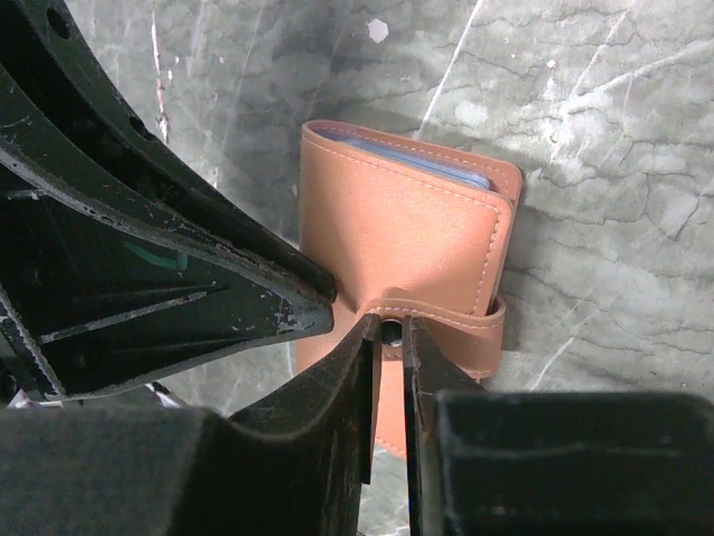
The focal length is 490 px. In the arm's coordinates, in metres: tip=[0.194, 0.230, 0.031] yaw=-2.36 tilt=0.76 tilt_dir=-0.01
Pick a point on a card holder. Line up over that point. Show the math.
Card holder: at (407, 200)
Spot straight below the gripper: (434, 298)
Gap right in the image ≈ 0.002 m
Gap up in the image ≈ 0.039 m
Image right, in the arm's axes = (cos(yaw), sin(yaw)) = (cos(-2.36), sin(-2.36)) = (-0.710, -0.704)
Image up, in the arm's axes = (-sin(yaw), cos(yaw)) = (0.704, -0.710)
Move = gap right * image right + gap up * image up = 0.002 * (-0.710, -0.704) + 0.039 * (0.704, -0.710) = (0.026, -0.029) m
New position = tip + move = (0.194, 0.230) + (0.026, -0.029) = (0.220, 0.201) m
Length of the move = sqrt(0.026^2 + (-0.029)^2) = 0.039 m
Lined up to begin with (within 0.02 m)? 0.039 >= 0.02, so no
